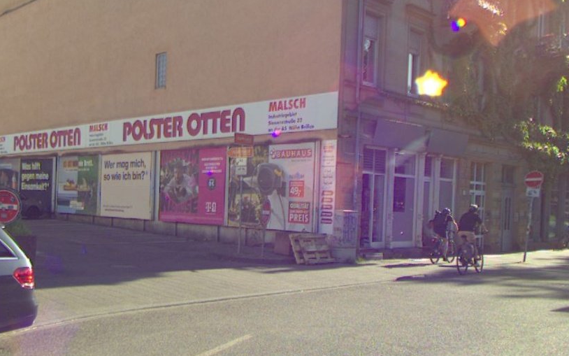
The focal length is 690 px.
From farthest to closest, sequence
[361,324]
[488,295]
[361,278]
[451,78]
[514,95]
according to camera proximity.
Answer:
[514,95] > [451,78] > [361,278] > [488,295] > [361,324]

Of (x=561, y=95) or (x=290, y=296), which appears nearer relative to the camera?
(x=290, y=296)

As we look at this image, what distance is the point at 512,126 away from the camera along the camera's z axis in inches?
1160

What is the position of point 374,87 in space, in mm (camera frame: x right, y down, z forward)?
(2507, -2528, 21528)

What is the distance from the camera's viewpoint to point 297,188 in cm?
2102

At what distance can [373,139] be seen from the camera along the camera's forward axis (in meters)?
21.6

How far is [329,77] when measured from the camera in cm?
2059

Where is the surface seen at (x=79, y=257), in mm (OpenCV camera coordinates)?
(-4916, 1847, 16158)

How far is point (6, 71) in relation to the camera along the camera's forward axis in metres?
35.8

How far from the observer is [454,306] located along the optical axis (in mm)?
12182

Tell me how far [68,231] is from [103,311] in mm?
14357

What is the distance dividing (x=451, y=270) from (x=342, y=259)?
2.74 m

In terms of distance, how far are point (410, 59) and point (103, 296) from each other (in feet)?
48.8

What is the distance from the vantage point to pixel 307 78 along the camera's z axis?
21.1 meters

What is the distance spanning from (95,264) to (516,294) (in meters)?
8.39

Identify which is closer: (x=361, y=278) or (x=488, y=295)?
(x=488, y=295)

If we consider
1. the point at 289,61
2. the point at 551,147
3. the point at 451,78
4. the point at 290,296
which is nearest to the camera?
the point at 290,296

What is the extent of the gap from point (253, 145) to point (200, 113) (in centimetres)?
298

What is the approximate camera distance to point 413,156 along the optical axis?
24482mm

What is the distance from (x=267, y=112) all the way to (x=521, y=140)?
12177 millimetres

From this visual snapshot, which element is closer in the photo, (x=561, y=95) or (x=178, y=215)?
(x=178, y=215)

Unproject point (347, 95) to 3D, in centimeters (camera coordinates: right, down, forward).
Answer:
(167, -223, 2045)

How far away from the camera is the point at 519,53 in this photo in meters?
29.9
